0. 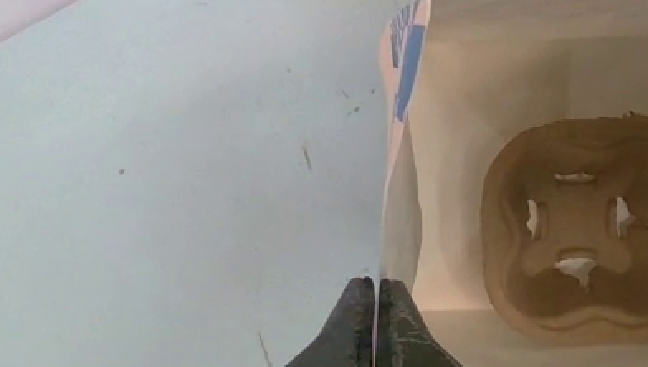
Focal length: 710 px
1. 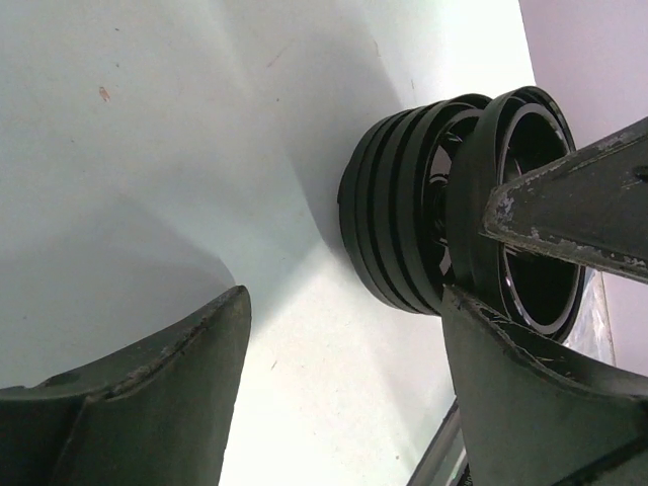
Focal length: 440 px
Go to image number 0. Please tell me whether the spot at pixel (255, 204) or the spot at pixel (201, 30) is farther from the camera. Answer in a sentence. Between the spot at pixel (255, 204) and the spot at pixel (201, 30), the one lying at greater depth is the spot at pixel (201, 30).
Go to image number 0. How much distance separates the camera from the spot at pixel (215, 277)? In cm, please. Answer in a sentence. The distance between the lens and the spot at pixel (215, 277) is 50.4 centimeters.
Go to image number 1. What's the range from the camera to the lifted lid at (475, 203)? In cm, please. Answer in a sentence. The z-distance from the camera to the lifted lid at (475, 203) is 12.3 centimeters.
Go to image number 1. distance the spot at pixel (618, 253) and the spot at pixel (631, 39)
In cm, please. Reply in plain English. Straight-line distance, the spot at pixel (618, 253) to the spot at pixel (631, 39): 35.6 centimeters.
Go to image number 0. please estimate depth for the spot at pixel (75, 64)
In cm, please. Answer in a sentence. Along the camera's viewing axis, the spot at pixel (75, 64) is 64.1 centimeters out.
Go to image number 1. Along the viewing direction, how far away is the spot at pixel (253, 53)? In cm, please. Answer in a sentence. The distance between the lens and the spot at pixel (253, 53) is 15.5 centimeters.
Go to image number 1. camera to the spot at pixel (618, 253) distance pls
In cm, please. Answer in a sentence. From where the picture was taken, the spot at pixel (618, 253) is about 9.7 centimeters away.
